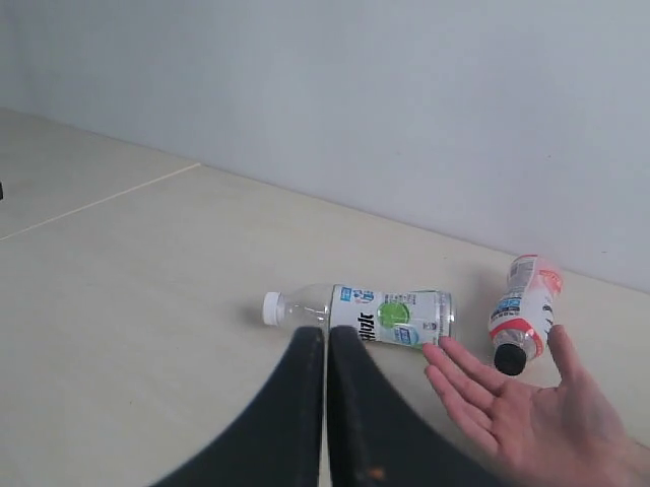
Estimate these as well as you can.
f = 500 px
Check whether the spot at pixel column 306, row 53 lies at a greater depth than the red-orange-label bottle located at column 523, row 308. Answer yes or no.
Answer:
Yes.
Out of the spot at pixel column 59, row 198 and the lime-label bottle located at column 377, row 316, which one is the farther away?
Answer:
It would be the spot at pixel column 59, row 198.
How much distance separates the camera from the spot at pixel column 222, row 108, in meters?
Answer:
About 1.045 m from the camera.
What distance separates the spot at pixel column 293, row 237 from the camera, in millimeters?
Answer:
That's 856 mm.
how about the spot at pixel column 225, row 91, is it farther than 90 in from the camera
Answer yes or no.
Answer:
No.
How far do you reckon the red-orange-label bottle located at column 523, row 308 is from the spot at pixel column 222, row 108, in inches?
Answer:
It's about 28.8 in.
